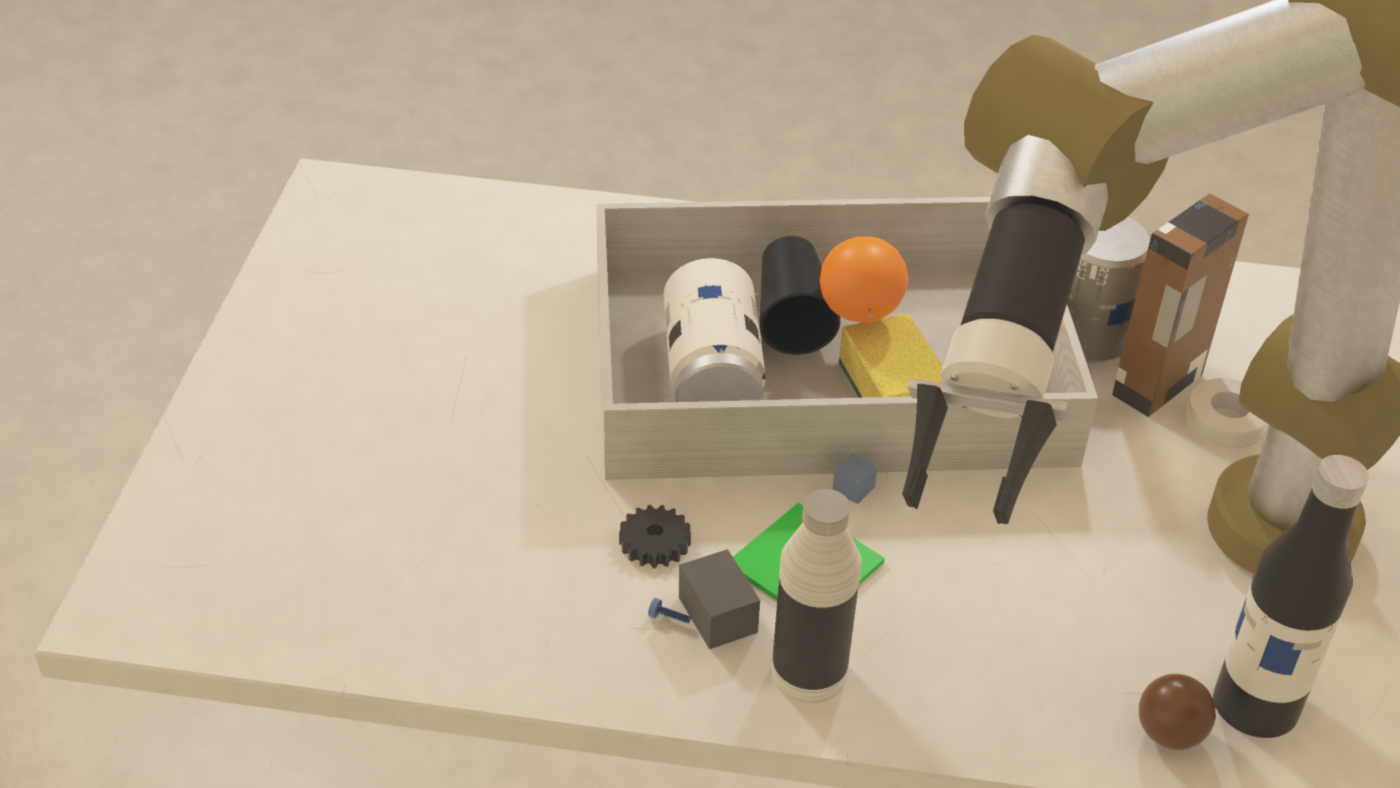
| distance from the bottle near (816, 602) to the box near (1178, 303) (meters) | 0.42 |
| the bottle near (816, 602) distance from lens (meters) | 1.19 |
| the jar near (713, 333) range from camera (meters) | 1.43 |
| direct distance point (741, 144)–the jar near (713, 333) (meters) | 1.68 |
